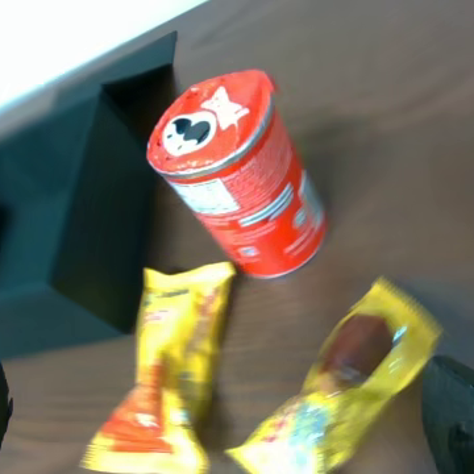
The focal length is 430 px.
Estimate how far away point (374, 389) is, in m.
0.180
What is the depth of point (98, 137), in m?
0.314
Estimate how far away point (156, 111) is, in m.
0.447
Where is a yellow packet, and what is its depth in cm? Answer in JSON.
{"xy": [304, 441], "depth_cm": 17.2}
